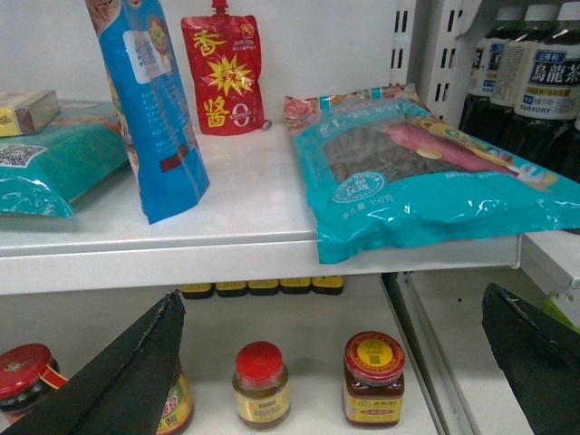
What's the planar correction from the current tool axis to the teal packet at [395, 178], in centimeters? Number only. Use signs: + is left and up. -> -6.6, -3.9
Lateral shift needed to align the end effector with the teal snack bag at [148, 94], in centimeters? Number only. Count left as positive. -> 11.3
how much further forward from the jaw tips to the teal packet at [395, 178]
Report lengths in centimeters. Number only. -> 18.0
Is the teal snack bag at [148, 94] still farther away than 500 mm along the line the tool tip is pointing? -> No.
